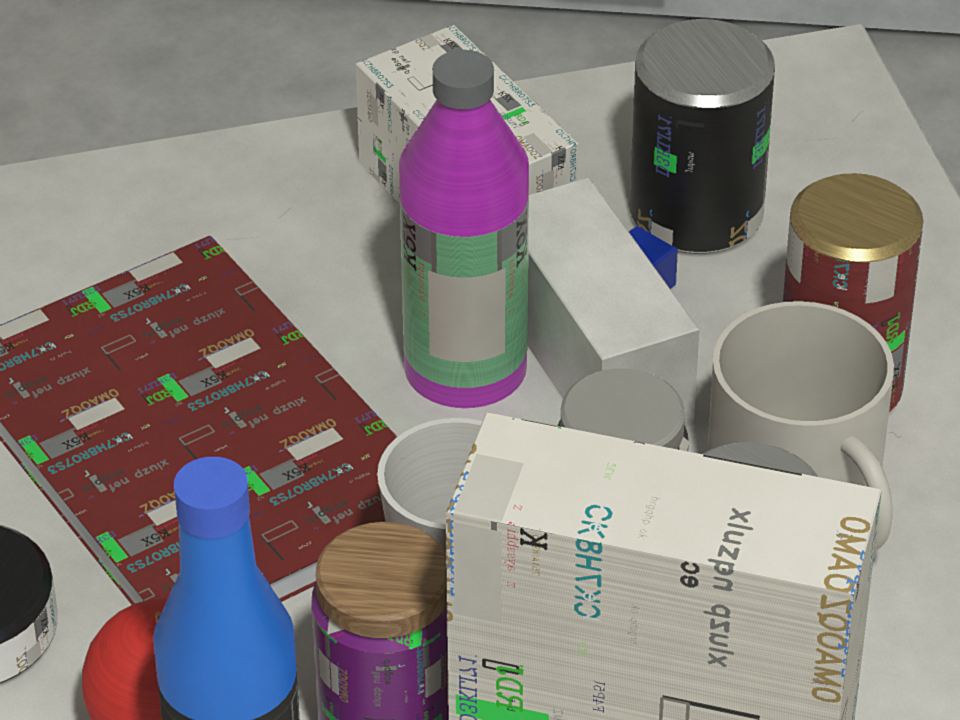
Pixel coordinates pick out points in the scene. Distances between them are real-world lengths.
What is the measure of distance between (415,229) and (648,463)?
310 millimetres

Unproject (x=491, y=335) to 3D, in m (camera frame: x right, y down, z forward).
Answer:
(0.006, -0.012, 1.649)

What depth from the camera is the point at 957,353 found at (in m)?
1.71

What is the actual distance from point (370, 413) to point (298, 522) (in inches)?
3.30

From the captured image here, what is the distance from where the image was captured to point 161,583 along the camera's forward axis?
1568 mm

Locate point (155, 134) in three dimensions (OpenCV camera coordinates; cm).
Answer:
(-30.2, -21.0, 301.3)

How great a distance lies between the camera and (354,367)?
1.70 metres

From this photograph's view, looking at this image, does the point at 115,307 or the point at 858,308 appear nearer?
the point at 858,308

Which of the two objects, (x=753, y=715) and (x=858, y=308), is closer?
(x=753, y=715)

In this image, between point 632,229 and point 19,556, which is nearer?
point 19,556

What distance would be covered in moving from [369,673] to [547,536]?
0.536ft

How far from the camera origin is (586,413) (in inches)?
58.93

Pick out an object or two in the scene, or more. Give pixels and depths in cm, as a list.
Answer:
- jar (381,625): 142.0 cm
- block (601,297): 164.2 cm

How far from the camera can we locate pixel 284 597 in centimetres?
158.3

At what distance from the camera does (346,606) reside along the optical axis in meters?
1.42

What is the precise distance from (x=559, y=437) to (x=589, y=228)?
348 millimetres

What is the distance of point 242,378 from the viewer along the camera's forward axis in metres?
1.67

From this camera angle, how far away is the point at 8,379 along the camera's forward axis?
5.486 feet
